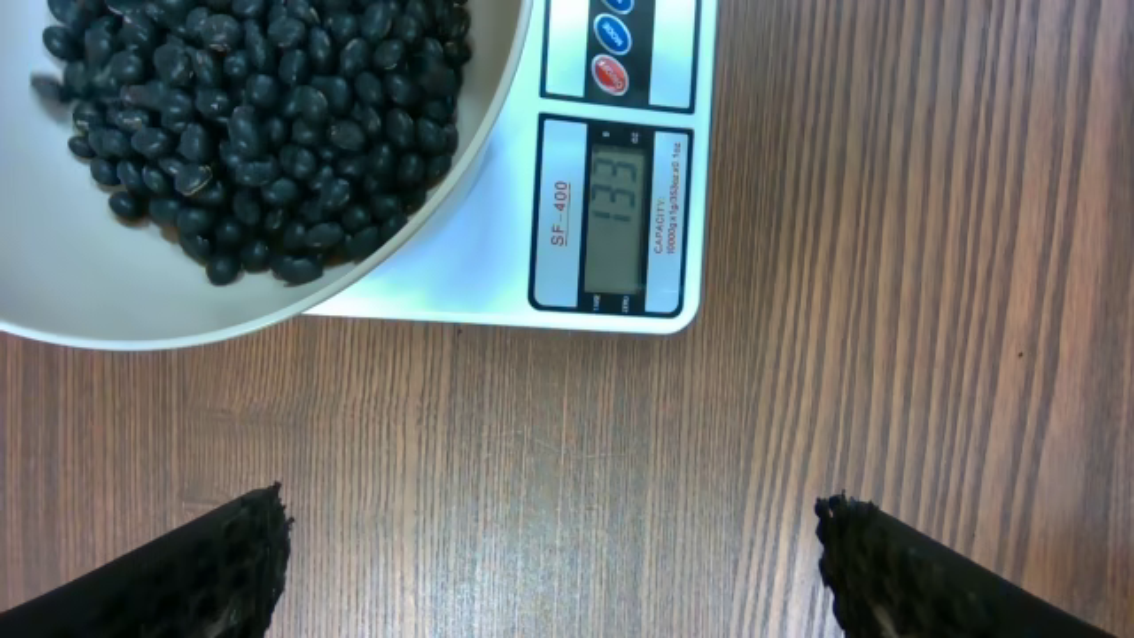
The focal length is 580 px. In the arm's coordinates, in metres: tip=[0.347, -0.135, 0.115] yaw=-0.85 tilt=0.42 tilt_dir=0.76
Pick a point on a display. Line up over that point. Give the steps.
Display: pixel (615, 218)
Spot straight below the gripper: (573, 397)
Offset right in the picture ≈ 0.014 m
Offset up in the picture ≈ 0.066 m
Picture right, in the arm's axes = (cos(yaw), sin(yaw)) = (cos(-0.85), sin(-0.85)) = (0.660, -0.751)
Picture up, in the arm's axes = (-sin(yaw), cos(yaw)) = (0.751, 0.660)
Move = offset right × picture right + offset up × picture up = 0.014 × (0.660, -0.751) + 0.066 × (0.751, 0.660) = (0.059, 0.033) m
Goal = tip + move = (0.347, -0.135) + (0.059, 0.033) = (0.406, -0.102) m
Distance to move = √(0.059² + 0.033²) = 0.068 m
Already lined up (within 0.02 m)? 0.068 ≥ 0.02, so no
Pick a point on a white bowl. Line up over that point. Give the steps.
White bowl: pixel (103, 289)
Spot straight below the gripper: (573, 397)
Offset right in the picture ≈ -0.118 m
Offset up in the picture ≈ 0.040 m
Picture right, in the arm's axes = (cos(yaw), sin(yaw)) = (cos(-0.85), sin(-0.85)) = (0.660, -0.751)
Picture up, in the arm's axes = (-sin(yaw), cos(yaw)) = (0.751, 0.660)
Move = offset right × picture right + offset up × picture up = -0.118 × (0.660, -0.751) + 0.040 × (0.751, 0.660) = (-0.048, 0.115) m
Goal = tip + move = (0.347, -0.135) + (-0.048, 0.115) = (0.299, -0.020) m
Distance to move = √((-0.048)² + 0.115²) = 0.125 m
Already lined up (within 0.02 m)? 0.125 ≥ 0.02, so no
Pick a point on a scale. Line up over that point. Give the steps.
Scale: pixel (564, 250)
Spot straight below the gripper: (573, 397)
Offset right in the picture ≈ -0.004 m
Offset up in the picture ≈ 0.055 m
Picture right, in the arm's axes = (cos(yaw), sin(yaw)) = (cos(-0.85), sin(-0.85)) = (0.660, -0.751)
Picture up, in the arm's axes = (-sin(yaw), cos(yaw)) = (0.751, 0.660)
Move = offset right × picture right + offset up × picture up = -0.004 × (0.660, -0.751) + 0.055 × (0.751, 0.660) = (0.039, 0.039) m
Goal = tip + move = (0.347, -0.135) + (0.039, 0.039) = (0.386, -0.096) m
Distance to move = √(0.039² + 0.039²) = 0.055 m
Already lined up (within 0.02 m)? 0.055 ≥ 0.02, so no
